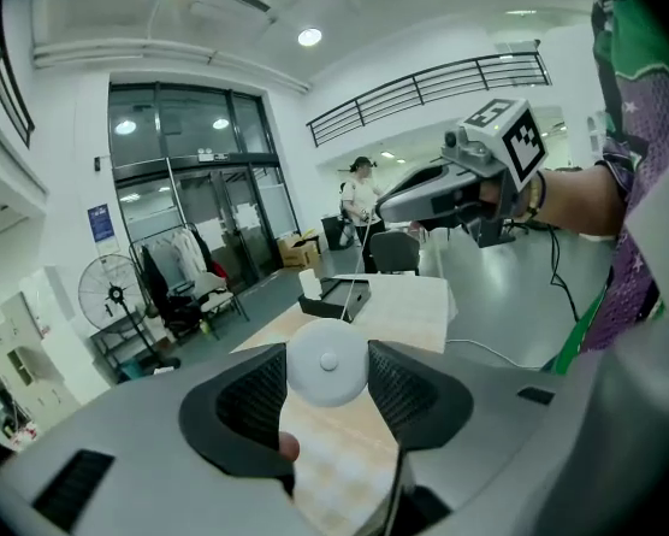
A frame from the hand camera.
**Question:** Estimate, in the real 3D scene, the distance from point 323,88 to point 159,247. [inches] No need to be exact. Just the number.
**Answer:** 227

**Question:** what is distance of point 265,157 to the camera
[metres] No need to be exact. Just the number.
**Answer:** 3.77

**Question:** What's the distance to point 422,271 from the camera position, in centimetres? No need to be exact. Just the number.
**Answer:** 251

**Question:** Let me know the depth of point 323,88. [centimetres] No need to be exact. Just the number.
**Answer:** 389

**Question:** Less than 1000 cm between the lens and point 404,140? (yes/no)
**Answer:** yes

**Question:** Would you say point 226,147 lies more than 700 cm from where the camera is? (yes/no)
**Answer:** no

